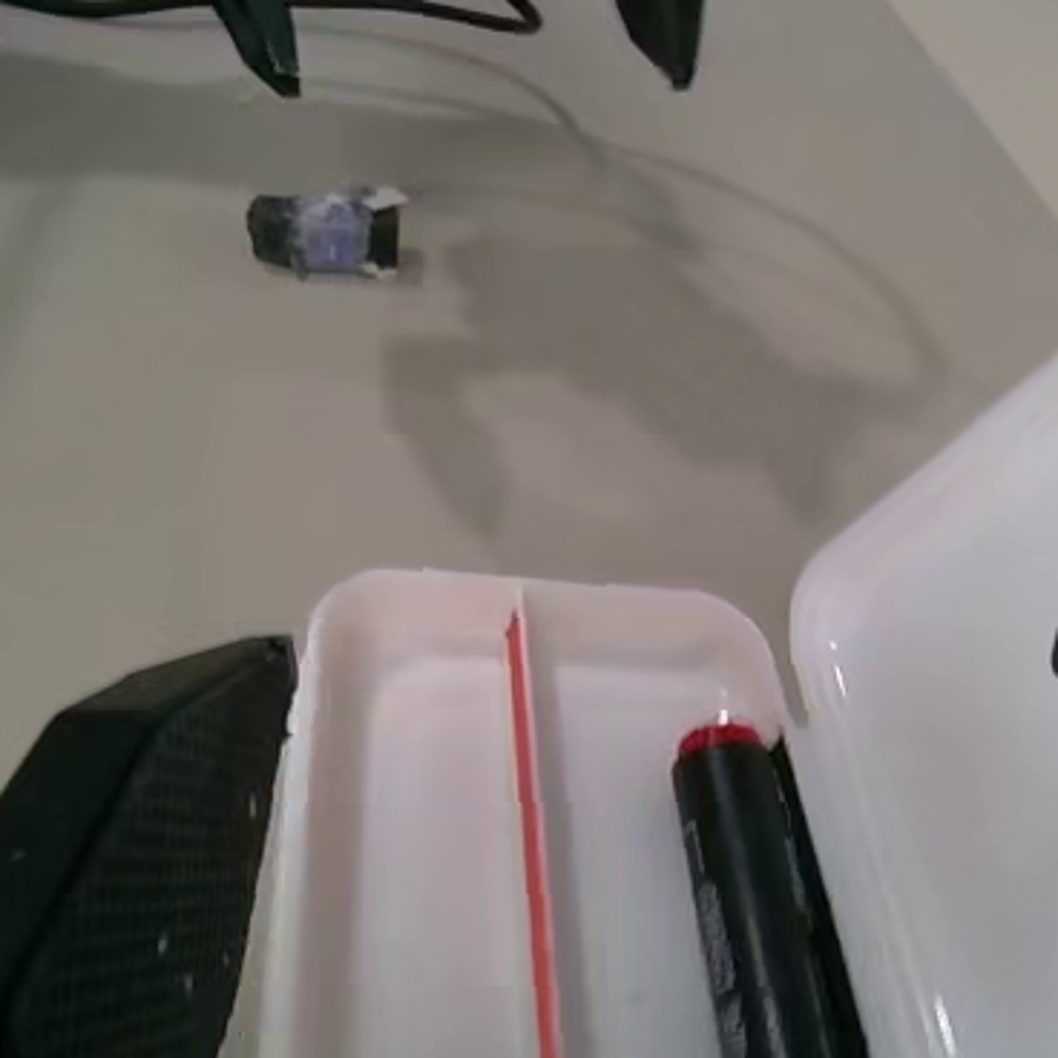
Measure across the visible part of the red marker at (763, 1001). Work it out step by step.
Actual span: about 2.1 cm
Endpoints: (715, 1011), (848, 986)
Span in pixels = sqrt((848 - 715)^2 + (1011 - 986)^2) = 135 px
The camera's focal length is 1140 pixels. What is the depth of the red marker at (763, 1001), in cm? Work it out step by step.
Distance from the camera = focal length * actual span / span in pixels = 1140 * 2.1 / 135 = 17.7 cm
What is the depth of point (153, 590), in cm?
21.2
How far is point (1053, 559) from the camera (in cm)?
18.0
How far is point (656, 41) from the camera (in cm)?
24.2
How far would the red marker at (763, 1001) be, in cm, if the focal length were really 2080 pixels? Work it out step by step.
Distance from the camera = focal length * actual span / span in pixels = 2080 * 2.1 / 135 = 32.4 cm
